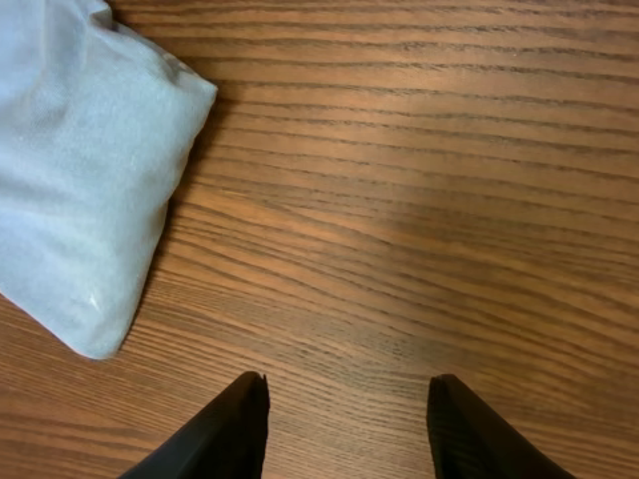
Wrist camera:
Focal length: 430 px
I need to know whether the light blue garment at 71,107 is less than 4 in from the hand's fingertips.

Nope.

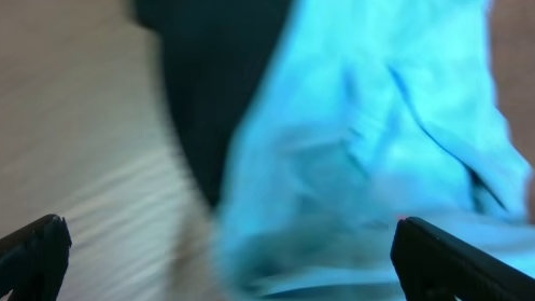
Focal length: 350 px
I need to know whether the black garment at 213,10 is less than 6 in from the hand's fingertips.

Nope.

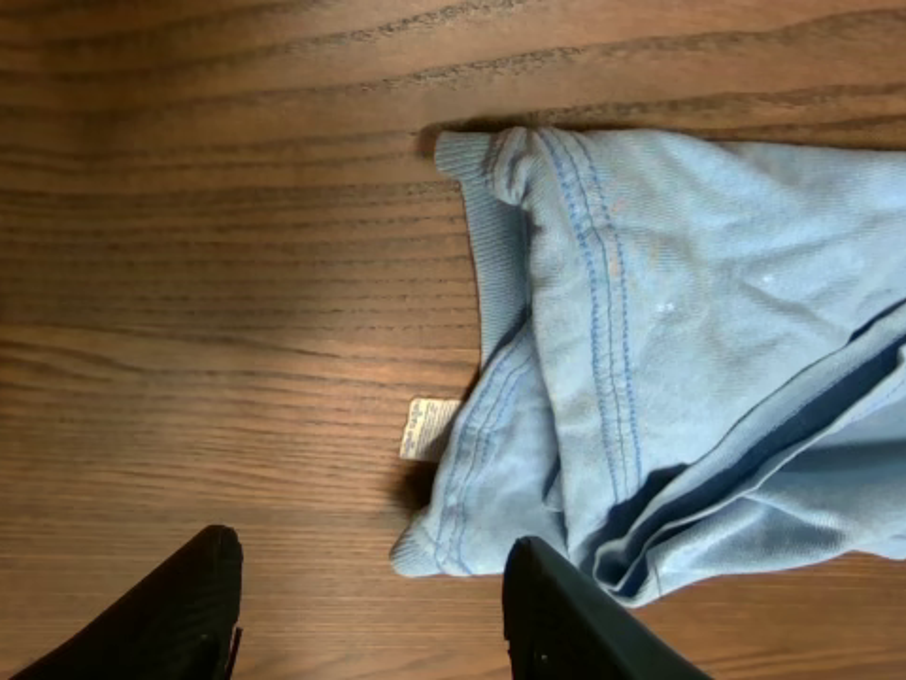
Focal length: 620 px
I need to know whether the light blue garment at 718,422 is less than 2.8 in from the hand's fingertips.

Nope.

